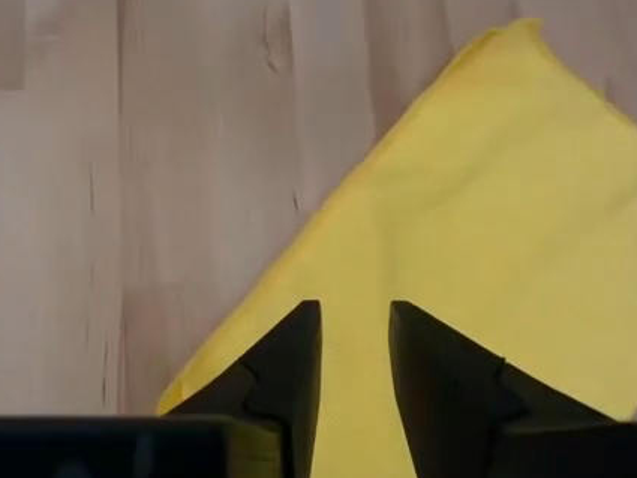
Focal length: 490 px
[request] Is it the spot at [391, 477] or the spot at [597, 158] that's closer to the camera?
[reply] the spot at [391, 477]
[request] Need depth of the spot at [481, 216] from the camera. Answer in m.
[reply] 0.263 m
[request] Can you measure the spot at [296, 218] to the spot at [391, 477]? Answer in m.
[reply] 0.136 m
